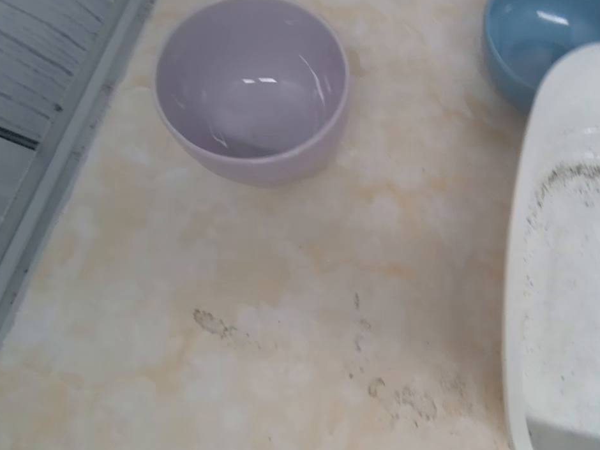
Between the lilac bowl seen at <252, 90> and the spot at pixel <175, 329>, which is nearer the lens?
The spot at pixel <175, 329>.
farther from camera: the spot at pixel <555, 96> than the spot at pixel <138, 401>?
No.
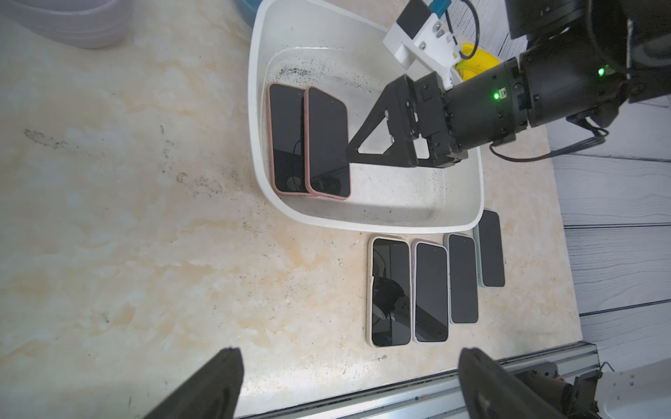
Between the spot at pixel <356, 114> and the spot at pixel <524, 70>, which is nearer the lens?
The spot at pixel <524, 70>.
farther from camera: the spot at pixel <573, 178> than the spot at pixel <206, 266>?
Yes.
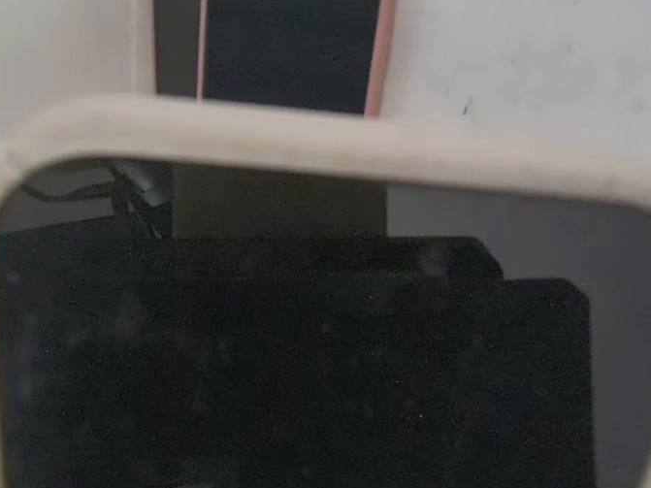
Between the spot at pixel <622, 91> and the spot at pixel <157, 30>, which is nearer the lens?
The spot at pixel <622, 91>.
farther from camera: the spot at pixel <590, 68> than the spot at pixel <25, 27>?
No.
